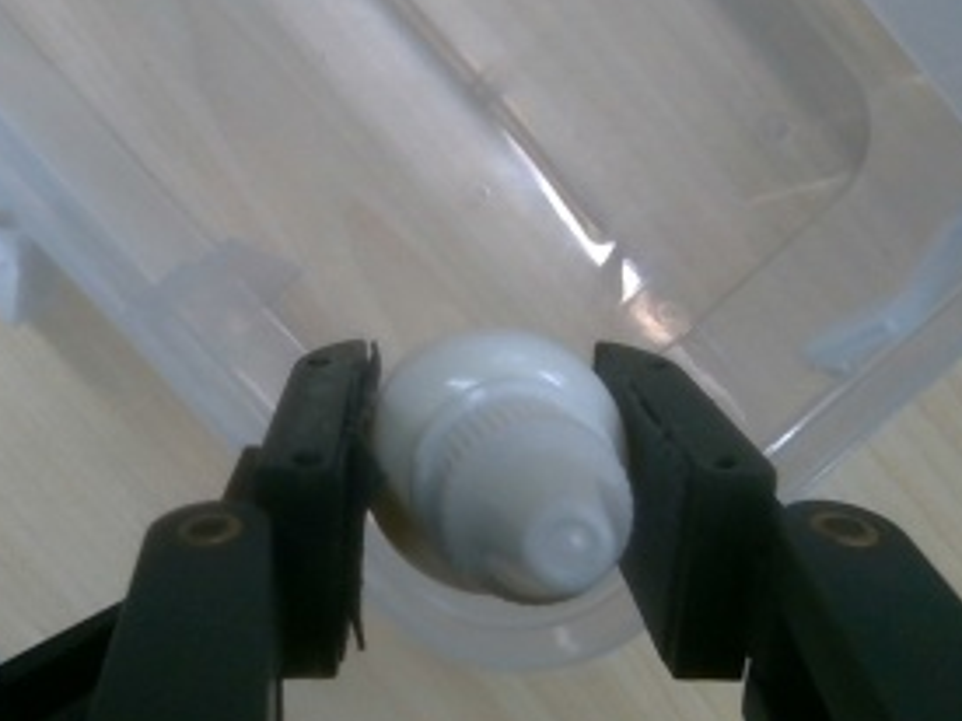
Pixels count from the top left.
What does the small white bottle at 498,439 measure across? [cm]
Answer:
2.7 centimetres
